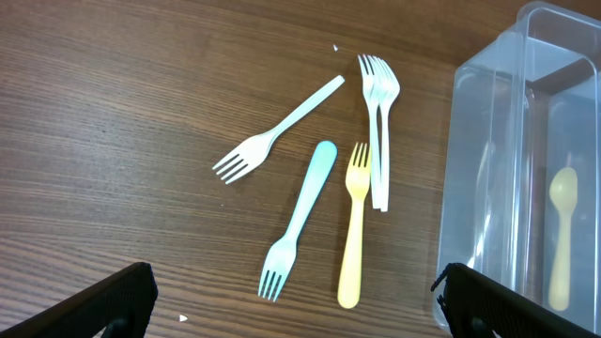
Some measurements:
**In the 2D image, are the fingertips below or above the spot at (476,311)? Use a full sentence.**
The fingertips appear above the spot at (476,311) in the 2D image.

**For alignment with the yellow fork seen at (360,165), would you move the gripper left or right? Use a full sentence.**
To center on the yellow fork seen at (360,165), the arm must translate right.

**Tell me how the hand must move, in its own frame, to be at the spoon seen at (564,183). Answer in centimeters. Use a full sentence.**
In the end effector's own frame, reaching the spoon seen at (564,183) takes a move of 31.8 cm to the right, 10.2 cm down and 24.8 cm forward.

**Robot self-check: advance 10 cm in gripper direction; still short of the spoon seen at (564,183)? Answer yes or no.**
Yes.

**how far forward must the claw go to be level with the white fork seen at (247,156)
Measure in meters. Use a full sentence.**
The forward offset of the white fork seen at (247,156) from the gripper's fingertips along the gripper's pointing direction is 0.195 m.

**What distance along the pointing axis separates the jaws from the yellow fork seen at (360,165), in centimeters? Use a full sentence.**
For the fingertips to be even with the yellow fork seen at (360,165), the arm must advance 21.2 cm.

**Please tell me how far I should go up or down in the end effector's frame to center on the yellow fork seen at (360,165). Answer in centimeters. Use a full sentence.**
In gripper coordinates, the vertical correction needed to align with the yellow fork seen at (360,165) is 6.2 cm down.

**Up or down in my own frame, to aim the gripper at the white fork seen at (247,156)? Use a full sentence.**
In the end effector's frame, the vertical direction toward the white fork seen at (247,156) is down.

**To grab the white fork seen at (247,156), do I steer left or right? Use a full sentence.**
The white fork seen at (247,156) is positioned to the gripper's left.

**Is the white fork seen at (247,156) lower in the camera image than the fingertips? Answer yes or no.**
No.

